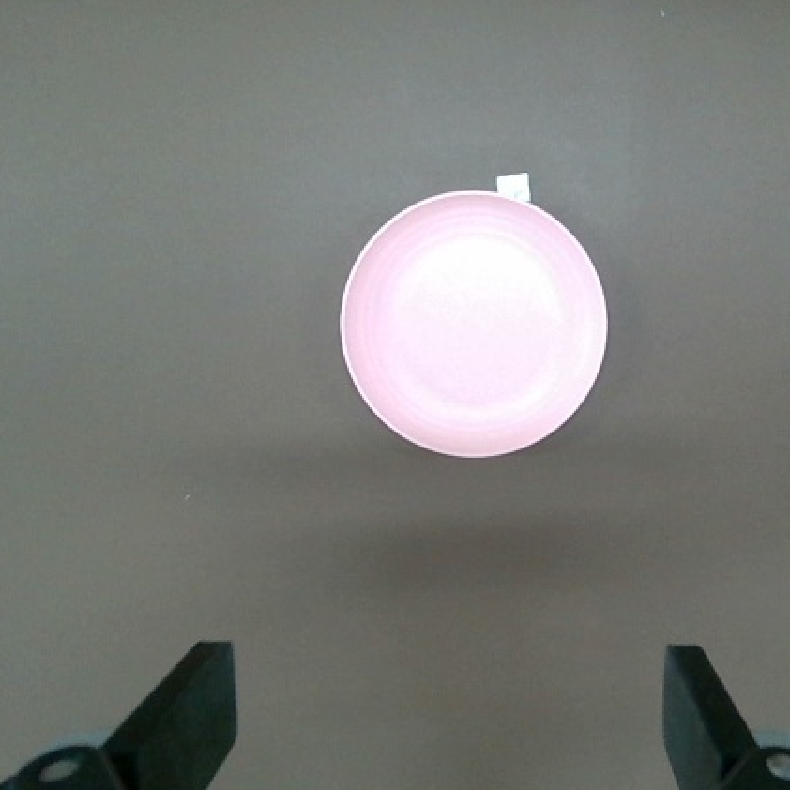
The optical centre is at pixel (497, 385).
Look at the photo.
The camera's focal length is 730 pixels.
Write the position of the small white tag relative to the camera as x, y, z, in m, using the axes x forward, y left, z up. Answer: 0.554, -0.011, 0.153
